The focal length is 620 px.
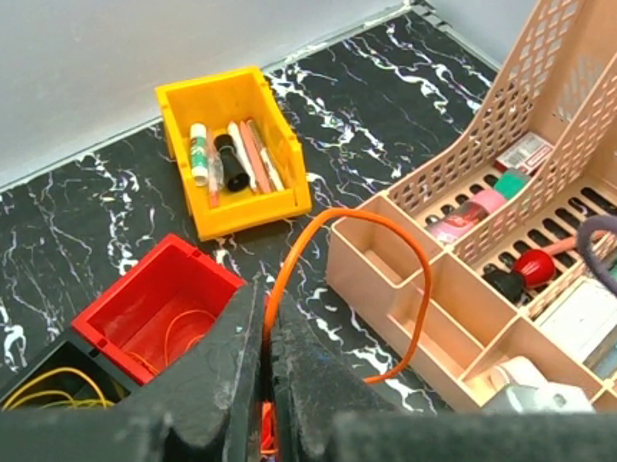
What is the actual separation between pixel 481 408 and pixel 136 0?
1.734 ft

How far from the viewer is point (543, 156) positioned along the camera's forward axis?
713mm

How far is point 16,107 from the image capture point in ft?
2.126

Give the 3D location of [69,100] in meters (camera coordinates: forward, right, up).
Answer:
(0.683, -0.271, 0.147)

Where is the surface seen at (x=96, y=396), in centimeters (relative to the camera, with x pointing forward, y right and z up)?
(49.6, -17.3, -13.5)

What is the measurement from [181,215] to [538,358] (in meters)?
0.377

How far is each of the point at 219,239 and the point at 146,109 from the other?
21.8 cm

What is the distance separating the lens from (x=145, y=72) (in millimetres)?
722

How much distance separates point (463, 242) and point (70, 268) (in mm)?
384

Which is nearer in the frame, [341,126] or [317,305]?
[317,305]

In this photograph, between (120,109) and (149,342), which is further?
(120,109)

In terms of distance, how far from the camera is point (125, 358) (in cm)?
47.9

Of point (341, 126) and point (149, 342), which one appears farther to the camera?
point (341, 126)

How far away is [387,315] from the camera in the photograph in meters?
0.557

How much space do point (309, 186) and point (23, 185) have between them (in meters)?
0.323

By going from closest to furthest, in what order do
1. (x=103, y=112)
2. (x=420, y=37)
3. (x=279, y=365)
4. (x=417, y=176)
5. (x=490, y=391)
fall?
(x=279, y=365) < (x=490, y=391) < (x=417, y=176) < (x=103, y=112) < (x=420, y=37)

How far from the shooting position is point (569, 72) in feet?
2.145

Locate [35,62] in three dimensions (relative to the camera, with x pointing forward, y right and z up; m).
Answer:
(0.628, -0.286, 0.176)

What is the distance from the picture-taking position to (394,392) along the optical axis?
558 millimetres

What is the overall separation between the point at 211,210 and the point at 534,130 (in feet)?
1.277

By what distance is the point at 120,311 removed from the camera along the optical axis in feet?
1.742

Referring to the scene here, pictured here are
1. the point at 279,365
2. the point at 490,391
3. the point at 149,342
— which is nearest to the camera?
the point at 279,365

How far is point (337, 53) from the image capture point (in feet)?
2.753
